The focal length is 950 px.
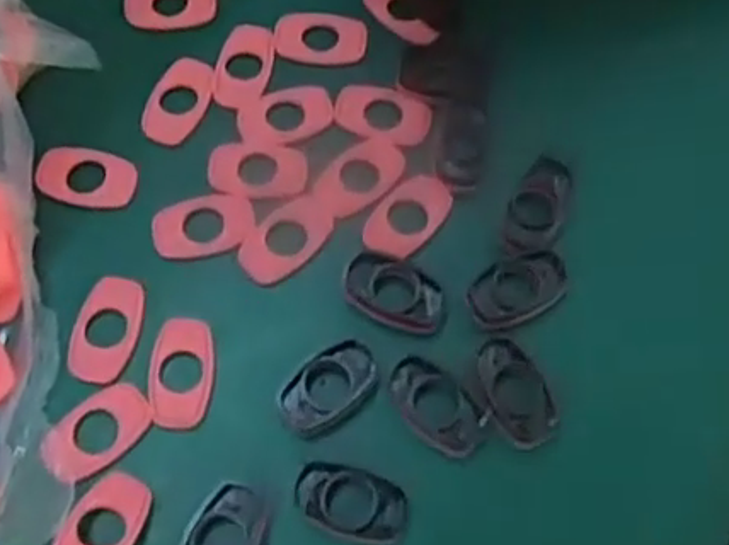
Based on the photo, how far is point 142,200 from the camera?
1.015 feet

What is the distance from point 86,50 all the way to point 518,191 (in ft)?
0.518

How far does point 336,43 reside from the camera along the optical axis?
33.5 cm

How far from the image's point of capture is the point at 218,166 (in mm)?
314

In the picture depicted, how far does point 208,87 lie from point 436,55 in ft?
0.268

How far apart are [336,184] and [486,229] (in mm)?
51

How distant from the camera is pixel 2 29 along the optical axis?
0.998 feet

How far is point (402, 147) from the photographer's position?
12.66 inches

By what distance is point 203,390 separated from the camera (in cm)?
28.7

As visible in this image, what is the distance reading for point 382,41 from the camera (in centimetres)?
33.7

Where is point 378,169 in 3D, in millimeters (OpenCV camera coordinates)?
(4, -35, 318)

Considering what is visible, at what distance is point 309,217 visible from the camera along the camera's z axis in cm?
31.0

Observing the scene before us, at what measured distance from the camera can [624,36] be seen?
360 mm

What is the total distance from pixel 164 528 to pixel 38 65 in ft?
0.505

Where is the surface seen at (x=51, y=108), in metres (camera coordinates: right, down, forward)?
(-0.106, -0.056, 0.312)

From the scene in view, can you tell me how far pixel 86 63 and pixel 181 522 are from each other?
156mm

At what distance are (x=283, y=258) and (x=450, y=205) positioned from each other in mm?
58

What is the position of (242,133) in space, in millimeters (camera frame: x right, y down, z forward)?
(-42, -48, 320)
